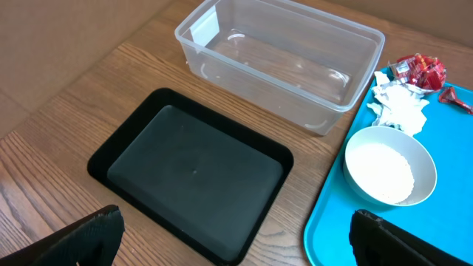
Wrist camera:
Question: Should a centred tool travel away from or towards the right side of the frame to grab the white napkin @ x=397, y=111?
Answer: Towards

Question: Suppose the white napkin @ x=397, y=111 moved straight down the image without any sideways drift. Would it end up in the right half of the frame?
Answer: Yes

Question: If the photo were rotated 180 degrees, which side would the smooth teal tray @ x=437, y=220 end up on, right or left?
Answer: Left

